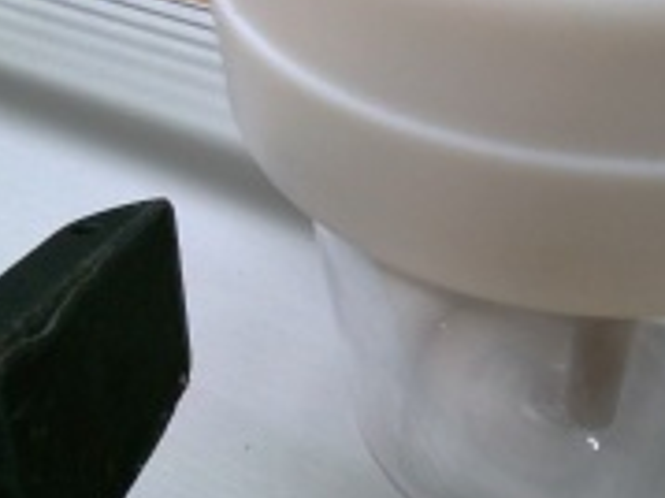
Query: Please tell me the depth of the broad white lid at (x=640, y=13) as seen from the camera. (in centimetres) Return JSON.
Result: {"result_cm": 5.0}
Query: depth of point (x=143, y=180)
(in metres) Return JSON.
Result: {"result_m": 0.216}
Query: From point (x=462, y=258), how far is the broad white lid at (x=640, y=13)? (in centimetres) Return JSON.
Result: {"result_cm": 2.5}
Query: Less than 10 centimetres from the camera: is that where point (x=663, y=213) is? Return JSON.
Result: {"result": true}
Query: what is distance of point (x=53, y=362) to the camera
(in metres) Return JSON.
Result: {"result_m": 0.075}
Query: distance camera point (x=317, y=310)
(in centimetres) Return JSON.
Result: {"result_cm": 17.9}
